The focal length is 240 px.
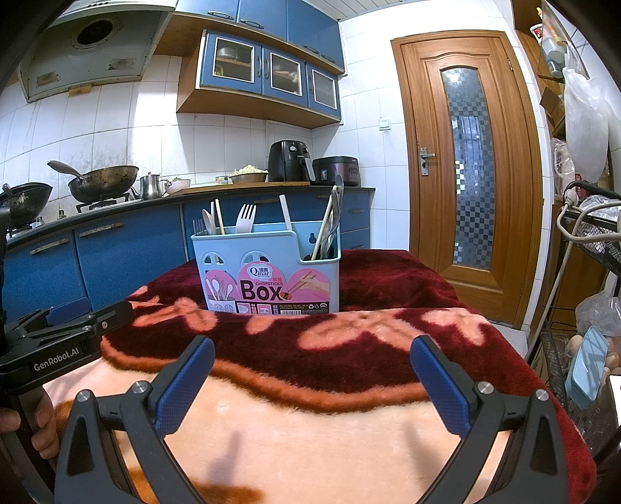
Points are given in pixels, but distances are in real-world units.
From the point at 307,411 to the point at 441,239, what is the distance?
1452 millimetres

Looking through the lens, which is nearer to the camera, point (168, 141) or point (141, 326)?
point (141, 326)

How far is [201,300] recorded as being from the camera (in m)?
0.371

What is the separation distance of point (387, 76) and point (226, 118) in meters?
1.116

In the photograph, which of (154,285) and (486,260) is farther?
(486,260)

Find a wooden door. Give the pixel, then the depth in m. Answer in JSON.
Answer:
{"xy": [468, 171], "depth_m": 1.086}

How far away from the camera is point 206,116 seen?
1082mm

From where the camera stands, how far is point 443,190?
1.221 m

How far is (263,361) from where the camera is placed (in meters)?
0.199

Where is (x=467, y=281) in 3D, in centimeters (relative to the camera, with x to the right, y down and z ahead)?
(97.1, 7.9, 125.5)

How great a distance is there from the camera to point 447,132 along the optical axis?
1082 mm

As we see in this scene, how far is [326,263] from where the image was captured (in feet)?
0.895

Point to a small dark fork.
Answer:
(198, 227)

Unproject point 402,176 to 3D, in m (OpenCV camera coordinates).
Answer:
(0.589, -0.600, 1.374)

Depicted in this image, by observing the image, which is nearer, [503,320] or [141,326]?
[141,326]

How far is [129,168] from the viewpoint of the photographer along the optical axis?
24.51 inches

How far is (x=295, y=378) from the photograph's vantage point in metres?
0.178

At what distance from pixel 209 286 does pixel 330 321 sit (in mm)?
166

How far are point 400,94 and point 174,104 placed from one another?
1386 millimetres
